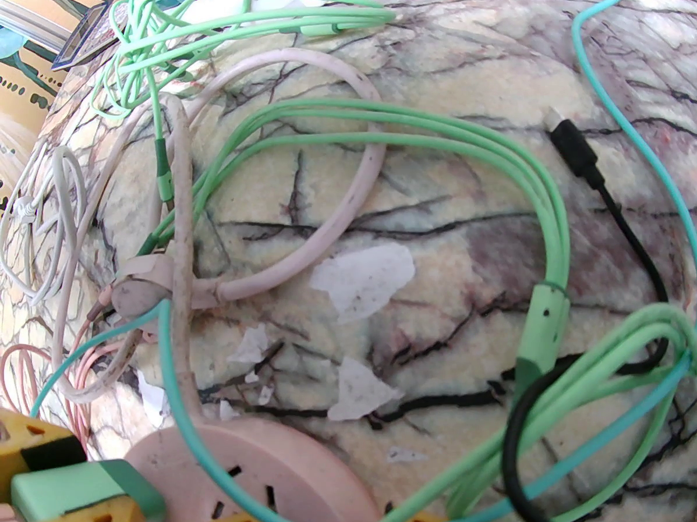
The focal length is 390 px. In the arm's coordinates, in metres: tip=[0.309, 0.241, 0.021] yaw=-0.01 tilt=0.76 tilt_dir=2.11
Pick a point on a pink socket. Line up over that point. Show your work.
Pink socket: pixel (272, 460)
Going straight down, the gripper lands at: (344, 493)
Offset right in the image ~ -0.019 m
Offset up in the image ~ 0.007 m
Image right, in the arm's axes = (cos(yaw), sin(yaw)) = (cos(-0.01), sin(-0.01)) = (1.000, -0.010)
Image up, in the arm's axes = (-sin(yaw), cos(yaw)) = (0.010, 1.000)
Move = offset right * image right + offset up * image up = -0.019 * (1.000, -0.010) + 0.007 * (0.010, 1.000) = (-0.019, 0.007) m
Goal = tip + move = (0.309, 0.241) + (-0.019, 0.007) = (0.290, 0.248) m
Length of the move = sqrt((-0.019)**2 + 0.007**2) = 0.02025 m
Lined up before moving (within 0.02 m)? 0.02025 >= 0.02, so no
